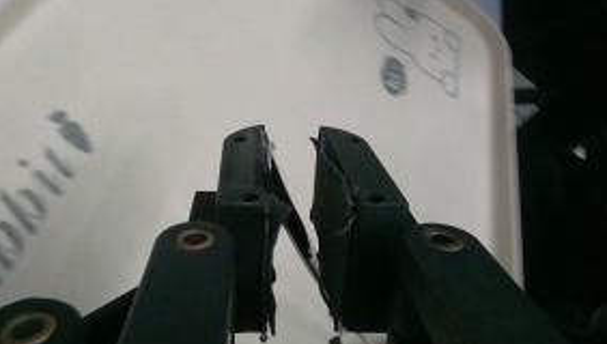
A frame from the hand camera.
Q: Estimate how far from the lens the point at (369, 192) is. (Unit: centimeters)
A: 8.3 cm
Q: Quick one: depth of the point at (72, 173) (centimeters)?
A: 15.7 cm
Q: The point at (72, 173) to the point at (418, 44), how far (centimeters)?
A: 24.2 cm
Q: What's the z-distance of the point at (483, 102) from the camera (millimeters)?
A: 331 mm
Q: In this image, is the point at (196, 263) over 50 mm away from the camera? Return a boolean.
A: true
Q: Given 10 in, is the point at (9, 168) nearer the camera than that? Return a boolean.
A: true
